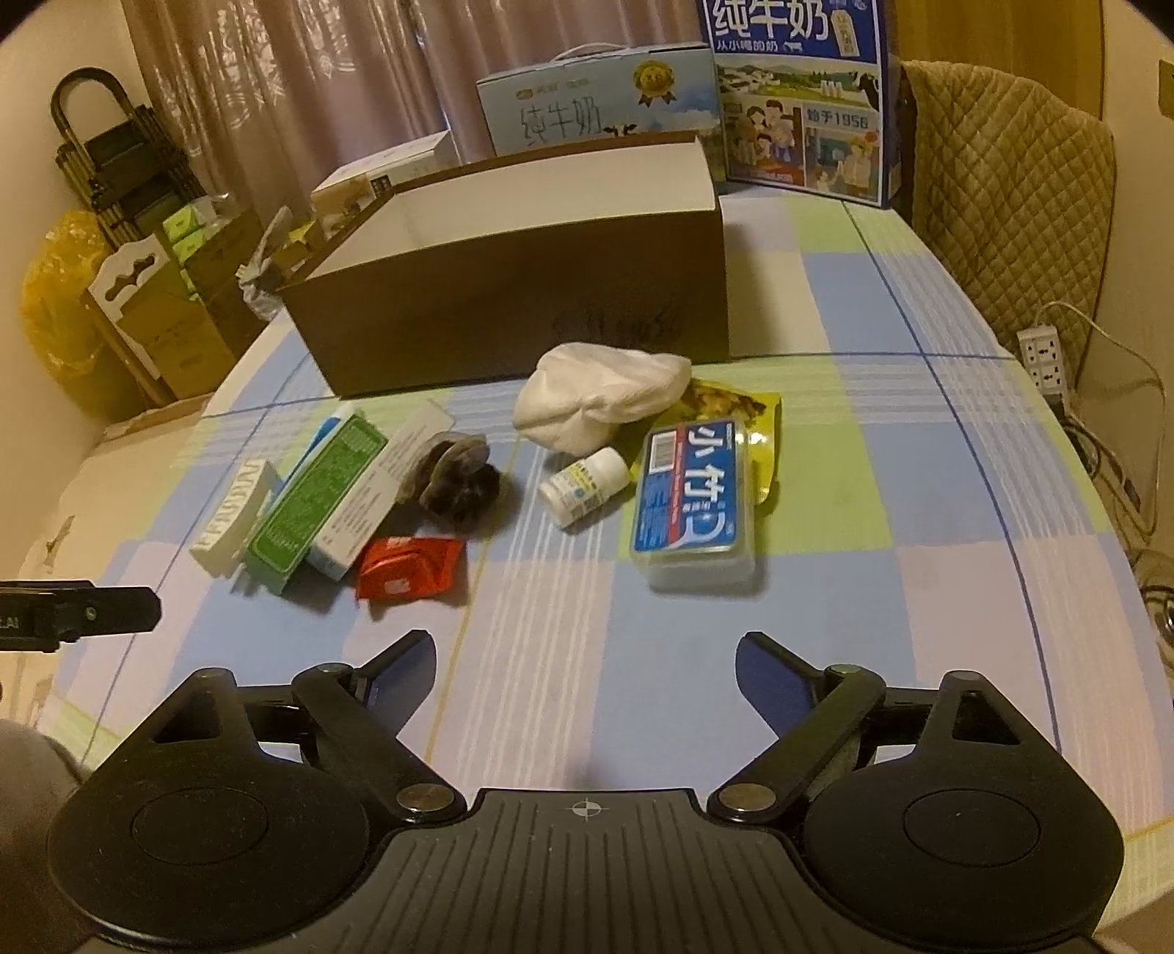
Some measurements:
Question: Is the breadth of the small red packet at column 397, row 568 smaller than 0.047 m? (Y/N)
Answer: Y.

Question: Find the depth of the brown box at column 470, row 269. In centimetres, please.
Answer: About 34.5 cm.

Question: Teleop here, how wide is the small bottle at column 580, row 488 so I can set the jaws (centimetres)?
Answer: About 2.7 cm.

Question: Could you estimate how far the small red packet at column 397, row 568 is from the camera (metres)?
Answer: About 0.286 m.

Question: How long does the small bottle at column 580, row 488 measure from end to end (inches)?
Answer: About 2.0 in.

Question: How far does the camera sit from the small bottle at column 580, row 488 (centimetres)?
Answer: About 29.7 cm.

